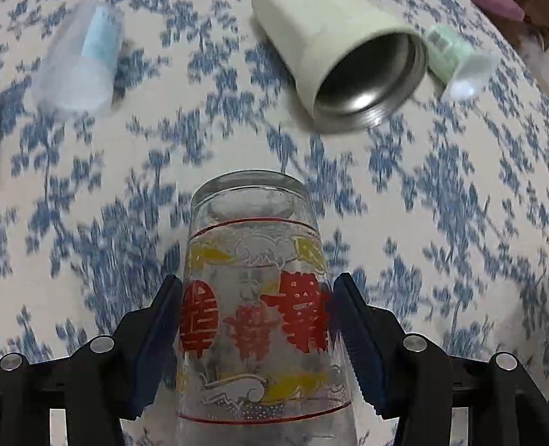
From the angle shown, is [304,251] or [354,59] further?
[354,59]

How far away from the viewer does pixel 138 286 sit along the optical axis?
16.6cm

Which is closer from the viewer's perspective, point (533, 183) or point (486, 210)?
point (486, 210)

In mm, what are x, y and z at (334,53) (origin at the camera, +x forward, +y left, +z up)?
(156, -33, 90)

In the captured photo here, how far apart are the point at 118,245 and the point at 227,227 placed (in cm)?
9.6

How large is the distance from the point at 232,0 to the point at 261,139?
17.8cm

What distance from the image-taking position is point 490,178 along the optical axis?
24.3 centimetres

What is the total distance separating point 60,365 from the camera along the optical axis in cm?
6.8

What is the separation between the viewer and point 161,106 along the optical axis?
8.26 inches

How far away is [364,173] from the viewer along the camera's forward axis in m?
0.22

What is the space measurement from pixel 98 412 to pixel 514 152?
37.1cm

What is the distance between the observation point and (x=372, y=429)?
158 mm

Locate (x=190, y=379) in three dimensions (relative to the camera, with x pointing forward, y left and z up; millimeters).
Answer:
(91, 25, -49)

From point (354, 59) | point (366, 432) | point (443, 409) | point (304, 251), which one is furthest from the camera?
point (354, 59)

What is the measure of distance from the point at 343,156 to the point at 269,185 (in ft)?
0.39

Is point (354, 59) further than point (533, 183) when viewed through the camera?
No

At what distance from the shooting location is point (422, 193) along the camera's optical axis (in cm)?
22.2

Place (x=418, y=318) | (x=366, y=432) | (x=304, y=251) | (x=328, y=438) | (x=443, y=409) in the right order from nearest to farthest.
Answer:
(x=443, y=409)
(x=328, y=438)
(x=304, y=251)
(x=366, y=432)
(x=418, y=318)

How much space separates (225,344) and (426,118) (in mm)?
251

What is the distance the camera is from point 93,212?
0.17 m

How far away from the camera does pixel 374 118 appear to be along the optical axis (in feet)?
0.74

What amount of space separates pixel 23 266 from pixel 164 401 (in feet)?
0.38

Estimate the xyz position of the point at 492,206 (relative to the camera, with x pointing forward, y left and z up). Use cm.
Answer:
(23.2, -18.4, 1.0)
